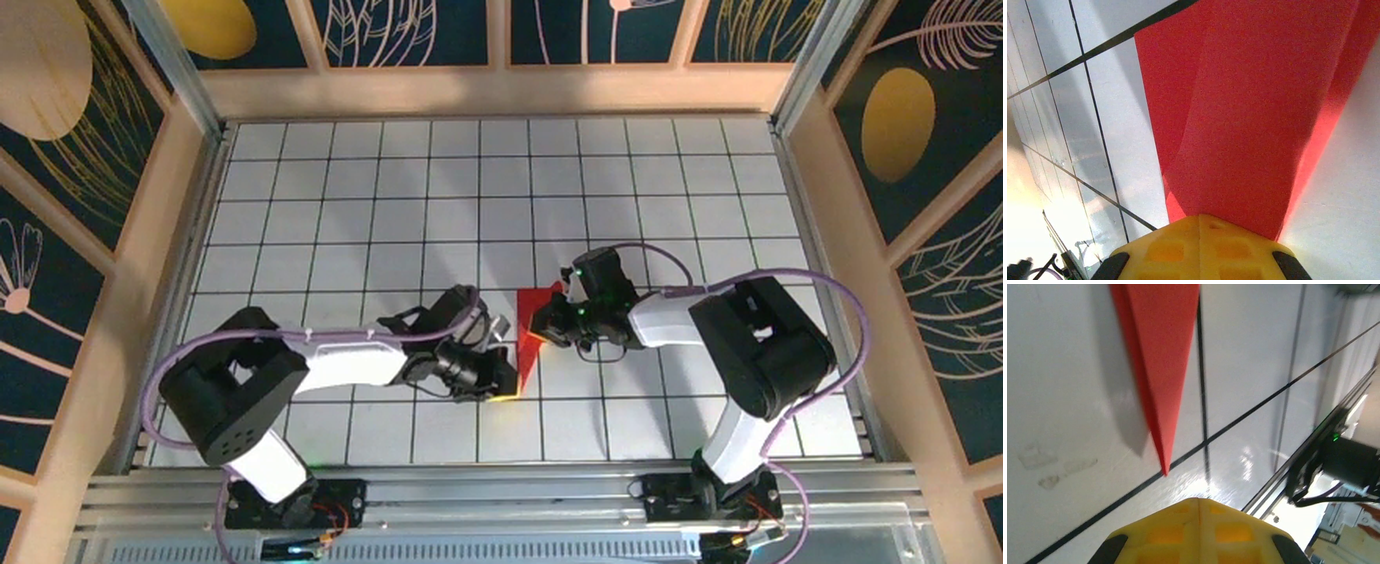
From the look of it, the spot at (1133, 439) is 93mm from the camera.
The spot at (1327, 343) lies at a distance from the spot at (1201, 492) of about 191mm.
The estimated distance from the spot at (1176, 294) to the plane near (1160, 354) is 22mm.
Between the spot at (1201, 492) and the plane near (1160, 354), the object deeper in the scene is the spot at (1201, 492).
Of the spot at (1233, 416) and the spot at (1176, 294), the lower depth value goes to the spot at (1176, 294).
The spot at (1339, 446) appears at a camera distance of 315mm.
